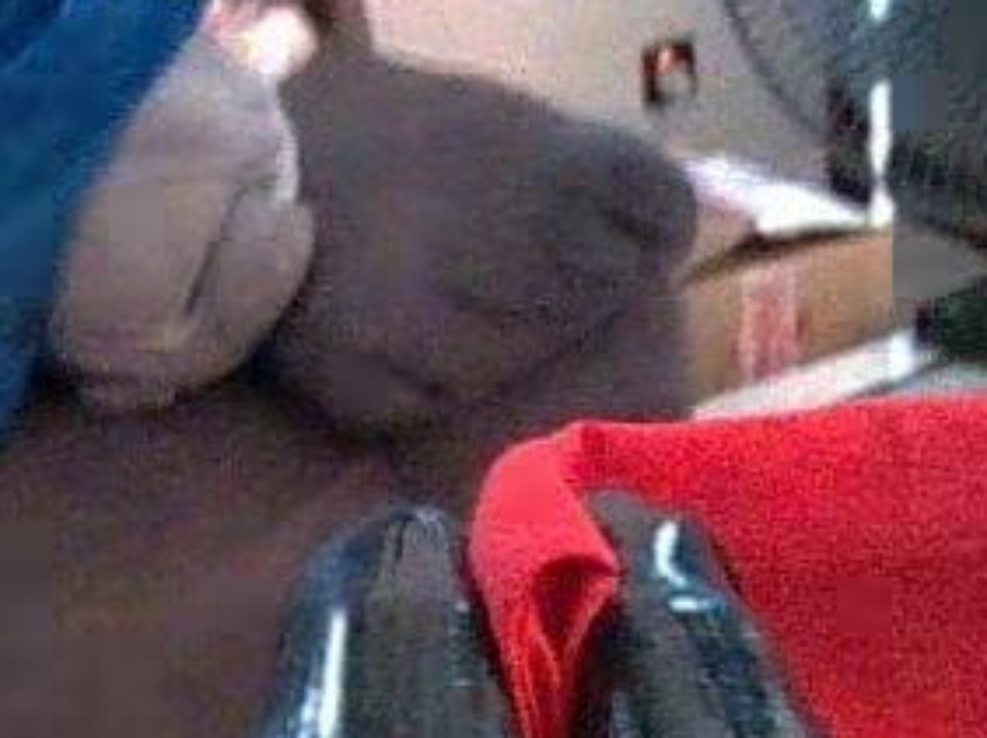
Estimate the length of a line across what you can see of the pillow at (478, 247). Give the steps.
Physical span ~ 21.0 cm
Endpoints: (315, 239), (679, 258)
Apparent span = sqrt((679 - 315)**2 + (258 - 239)**2) = 364 px
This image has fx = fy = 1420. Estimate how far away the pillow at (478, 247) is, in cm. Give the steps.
Distance from the camera = focal length * physical span / apparent span = 1420 * 21.0 / 364 = 81.9 cm
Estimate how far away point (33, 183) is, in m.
0.78
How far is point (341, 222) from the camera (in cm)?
82.8
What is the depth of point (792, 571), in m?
0.10
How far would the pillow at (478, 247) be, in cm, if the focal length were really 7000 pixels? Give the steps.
Distance from the camera = focal length * physical span / apparent span = 7000 * 21.0 / 364 = 403.8 cm
